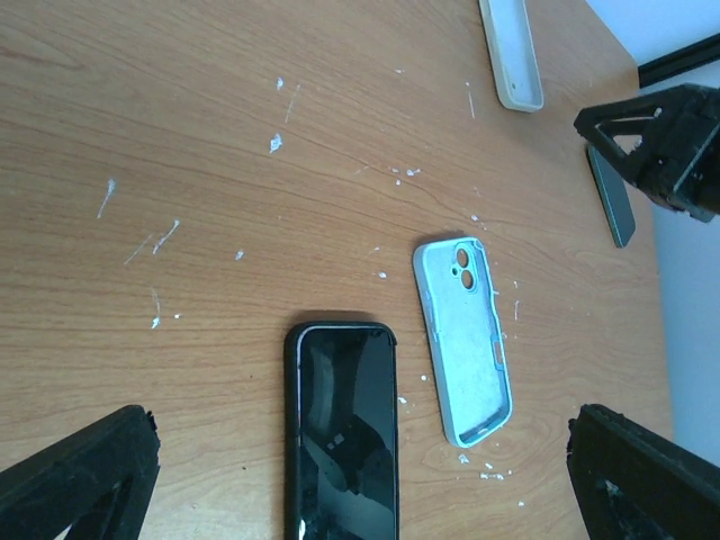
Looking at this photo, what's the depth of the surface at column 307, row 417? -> 0.233 meters
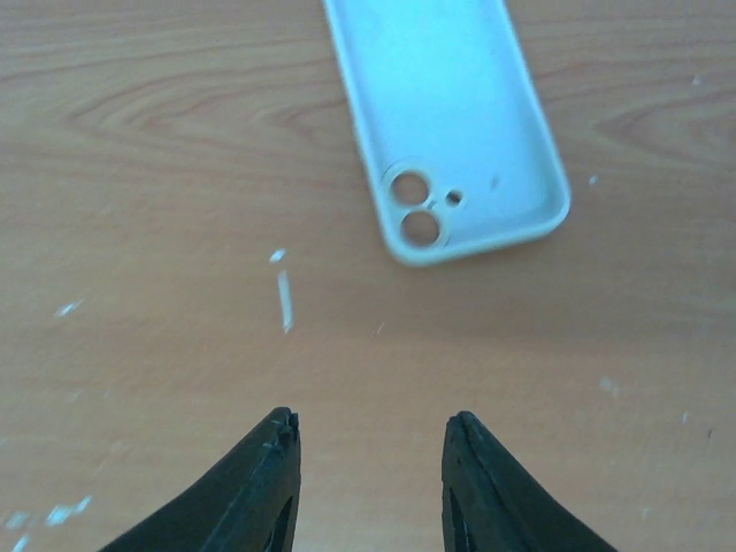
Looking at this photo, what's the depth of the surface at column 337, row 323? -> 0.182 meters
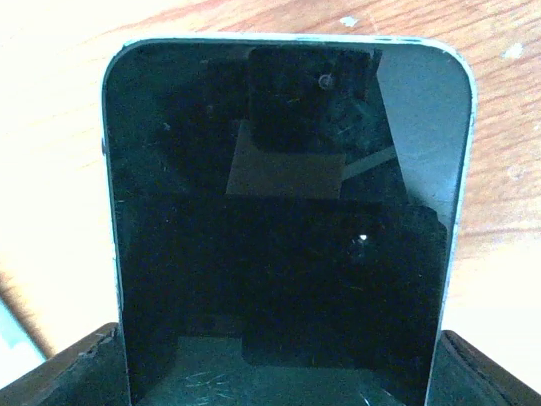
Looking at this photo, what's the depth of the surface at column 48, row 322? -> 0.166 meters
